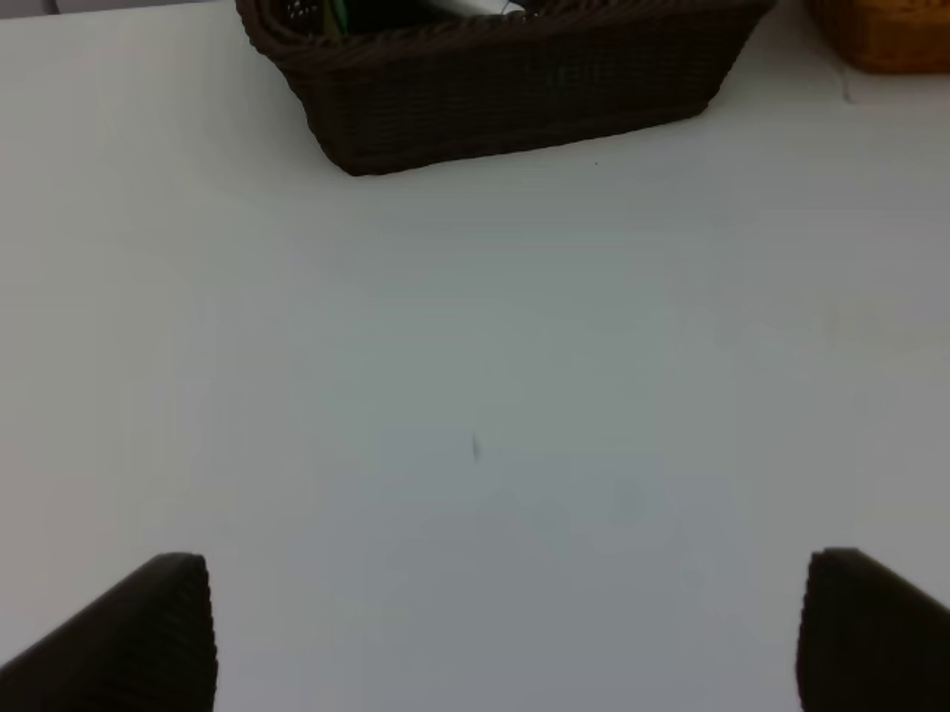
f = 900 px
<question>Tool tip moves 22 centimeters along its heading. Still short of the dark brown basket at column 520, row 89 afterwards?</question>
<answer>Yes</answer>
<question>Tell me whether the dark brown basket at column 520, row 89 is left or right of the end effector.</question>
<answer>Right</answer>
